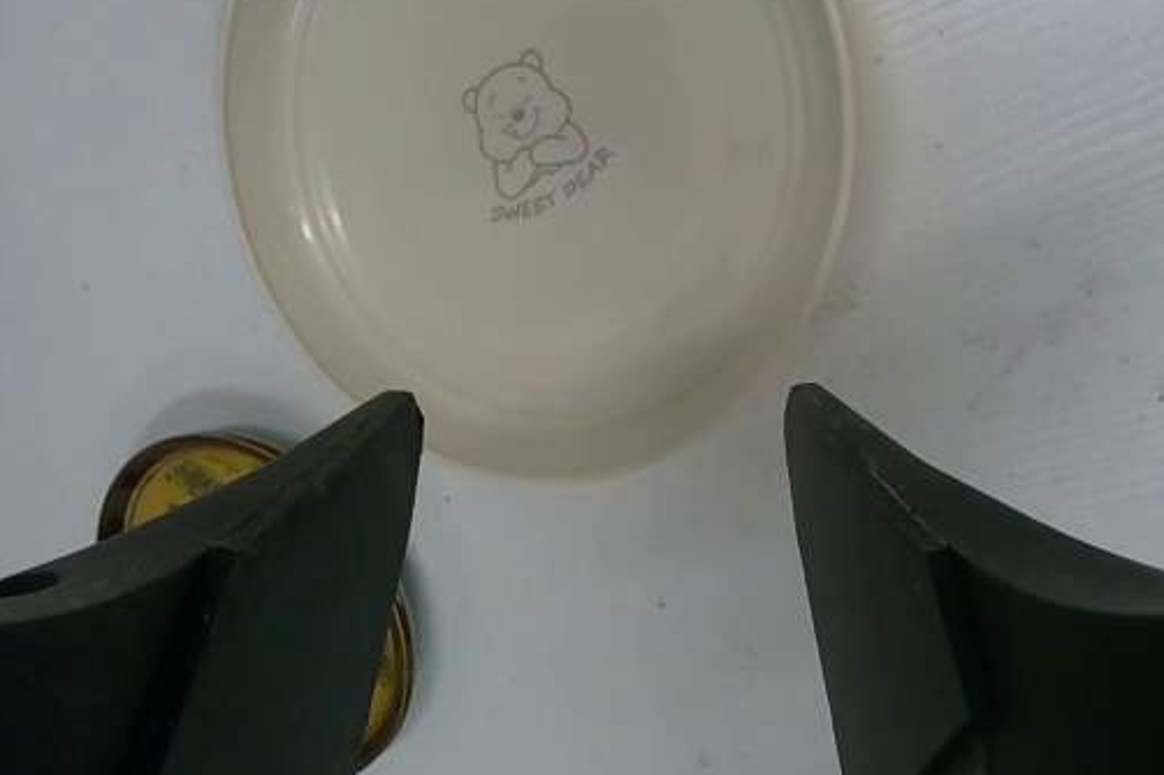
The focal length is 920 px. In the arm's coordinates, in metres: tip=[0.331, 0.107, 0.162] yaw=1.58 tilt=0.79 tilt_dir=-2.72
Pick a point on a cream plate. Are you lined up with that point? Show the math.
Cream plate: at (536, 107)
Spot straight below the gripper: (773, 288)
Gap right in the picture ≈ -0.074 m
Gap up in the picture ≈ 0.052 m
Picture right, in the arm's axes = (cos(yaw), sin(yaw)) = (cos(1.58), sin(1.58)) = (-0.009, 1.000)
Picture up, in the arm's axes = (-sin(yaw), cos(yaw)) = (-1.000, -0.009)
Move = gap right · picture right + gap up · picture up = -0.074 · (-0.009, 1.000) + 0.052 · (-1.000, -0.009) = (-0.051, -0.074) m
New position = tip + move = (0.331, 0.107) + (-0.051, -0.074) = (0.280, 0.033) m
Length of the move = √((-0.051)² + (-0.074)²) = 0.090 m
Lined up (within 0.02 m)? 0.090 ≥ 0.02, so no
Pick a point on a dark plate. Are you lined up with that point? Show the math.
Dark plate: at (170, 472)
Spot straight below the gripper: (773, 288)
Gap right in the picture ≈ -0.242 m
Gap up in the picture ≈ -0.086 m
Picture right, in the arm's axes = (cos(yaw), sin(yaw)) = (cos(1.58), sin(1.58)) = (-0.009, 1.000)
Picture up, in the arm's axes = (-sin(yaw), cos(yaw)) = (-1.000, -0.009)
Move = gap right · picture right + gap up · picture up = -0.242 · (-0.009, 1.000) + (-0.086) · (-1.000, -0.009) = (0.088, -0.241) m
New position = tip + move = (0.331, 0.107) + (0.088, -0.241) = (0.419, -0.134) m
Length of the move = √(0.088² + (-0.241)²) = 0.257 m
Lined up (within 0.02 m)? 0.257 ≥ 0.02, so no
